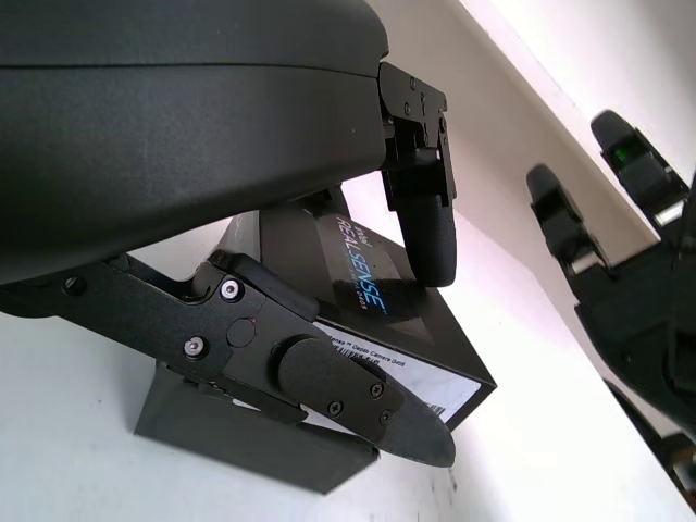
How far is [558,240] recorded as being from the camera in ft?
1.243

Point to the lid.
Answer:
[370,317]
